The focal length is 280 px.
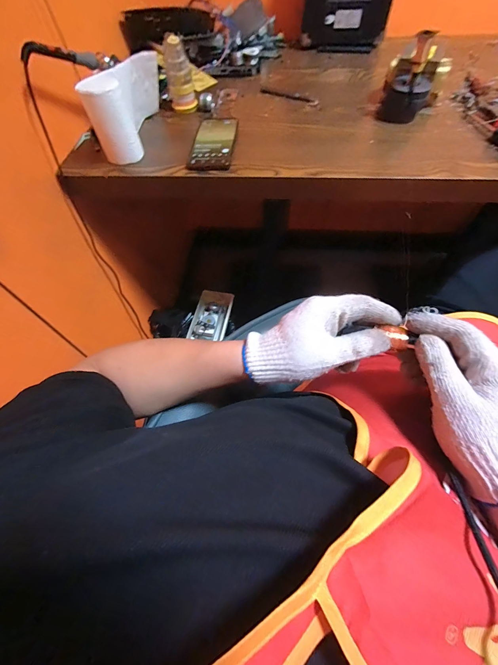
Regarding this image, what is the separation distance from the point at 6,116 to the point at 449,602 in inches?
25.78

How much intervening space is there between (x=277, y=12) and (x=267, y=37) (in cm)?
6.7

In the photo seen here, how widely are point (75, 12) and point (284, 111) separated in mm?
400

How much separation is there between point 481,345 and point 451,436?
3.14 inches

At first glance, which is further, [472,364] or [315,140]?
[315,140]

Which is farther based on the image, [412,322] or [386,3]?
[386,3]

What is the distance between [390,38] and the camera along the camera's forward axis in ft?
2.271

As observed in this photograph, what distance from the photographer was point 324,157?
48.1 centimetres

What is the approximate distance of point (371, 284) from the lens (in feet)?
4.280

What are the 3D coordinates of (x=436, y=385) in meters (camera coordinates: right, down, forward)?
(0.163, 0.046, 0.246)

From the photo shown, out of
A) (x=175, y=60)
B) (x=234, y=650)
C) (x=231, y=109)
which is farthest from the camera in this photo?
(x=231, y=109)

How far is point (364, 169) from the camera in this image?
0.459 metres

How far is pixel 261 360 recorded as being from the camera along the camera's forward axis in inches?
11.79

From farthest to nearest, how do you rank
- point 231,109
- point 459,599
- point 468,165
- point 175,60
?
point 231,109, point 175,60, point 468,165, point 459,599

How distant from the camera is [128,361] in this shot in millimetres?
339

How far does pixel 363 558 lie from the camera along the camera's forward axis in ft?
0.524

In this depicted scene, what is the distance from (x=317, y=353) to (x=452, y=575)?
0.583 ft

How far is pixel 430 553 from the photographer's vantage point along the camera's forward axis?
177 mm

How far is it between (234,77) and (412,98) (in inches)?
15.41

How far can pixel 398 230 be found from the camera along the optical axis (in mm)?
1146

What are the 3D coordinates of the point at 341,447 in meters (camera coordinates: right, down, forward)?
(0.082, 0.102, 0.251)

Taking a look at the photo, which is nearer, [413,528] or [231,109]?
[413,528]

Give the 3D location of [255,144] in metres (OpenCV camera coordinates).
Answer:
(0.012, -0.333, 0.500)
